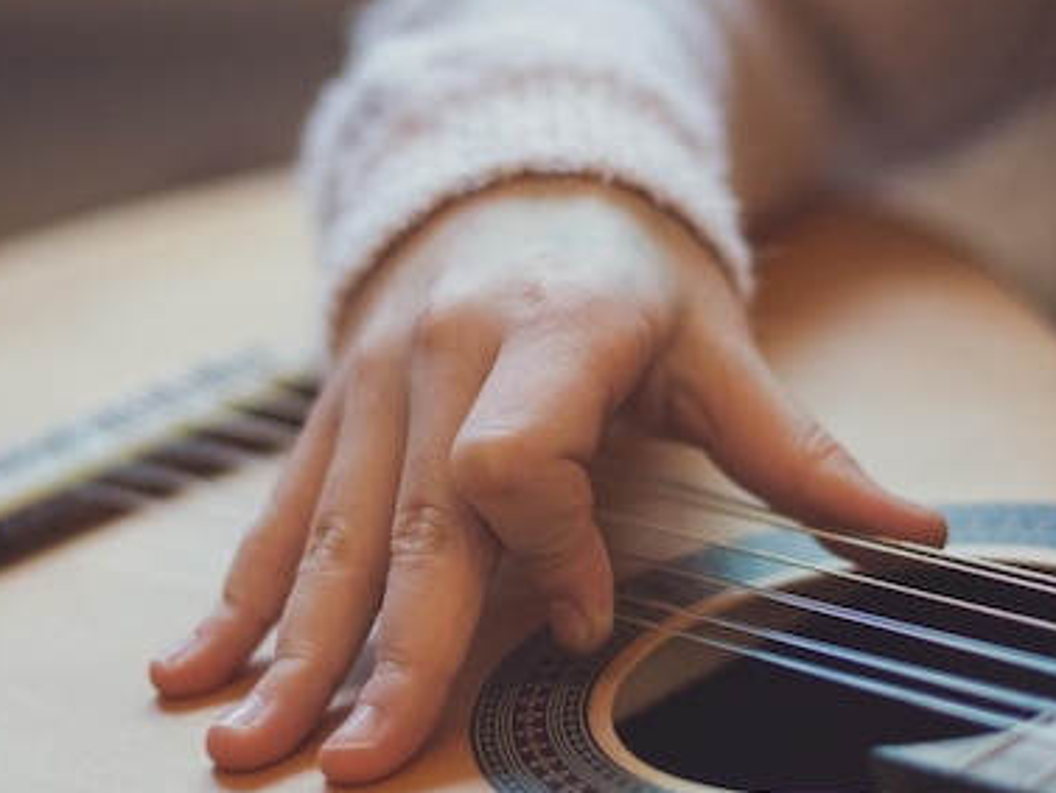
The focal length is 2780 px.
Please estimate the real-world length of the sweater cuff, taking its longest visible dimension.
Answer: 0.080 m
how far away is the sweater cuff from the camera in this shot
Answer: 0.525 m
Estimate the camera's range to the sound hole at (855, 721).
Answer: 0.494 m
